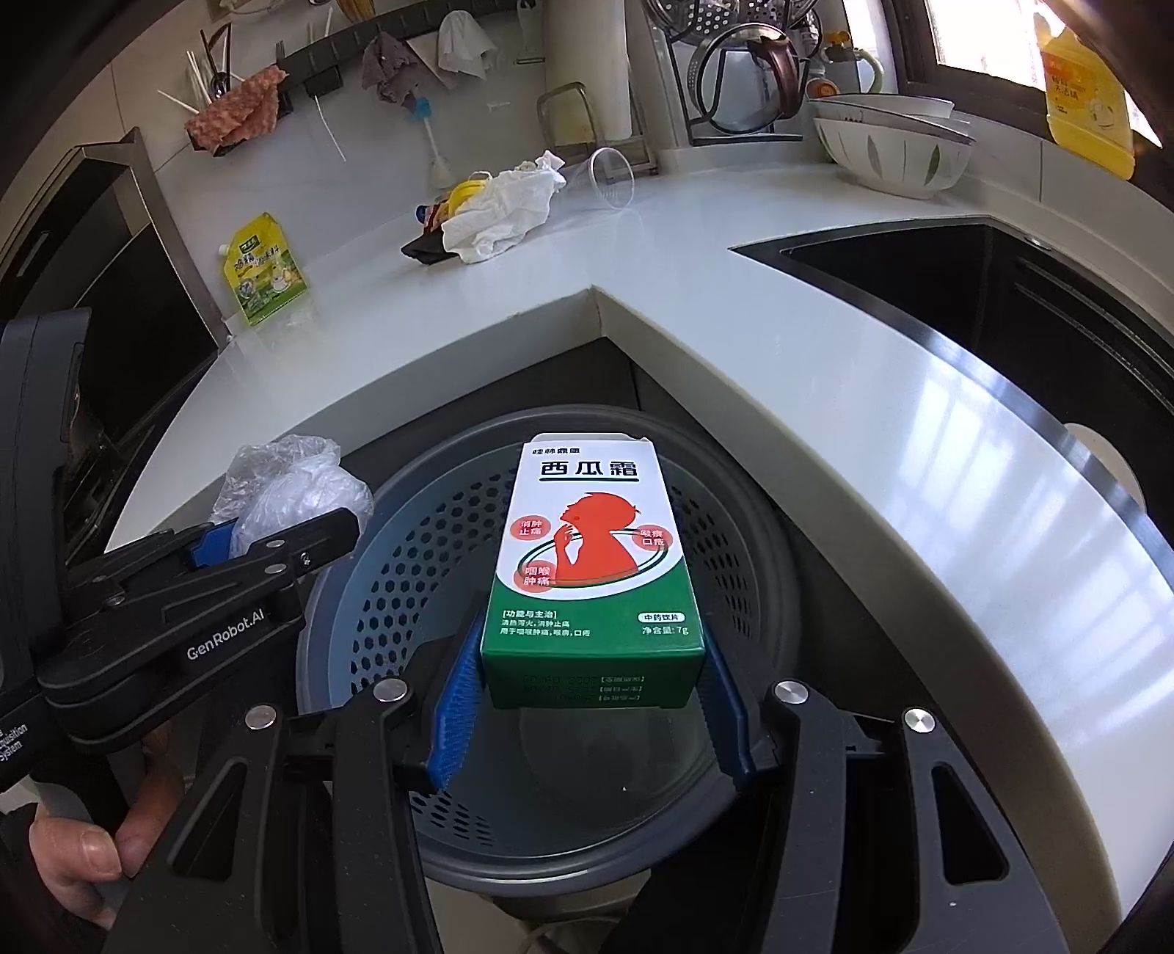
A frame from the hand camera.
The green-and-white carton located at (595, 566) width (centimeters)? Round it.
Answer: 5 centimeters
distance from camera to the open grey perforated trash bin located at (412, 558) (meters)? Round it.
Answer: 0.31 meters
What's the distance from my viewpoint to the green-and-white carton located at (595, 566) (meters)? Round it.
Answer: 0.12 meters
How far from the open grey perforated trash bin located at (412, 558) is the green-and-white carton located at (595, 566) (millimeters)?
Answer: 231 millimeters
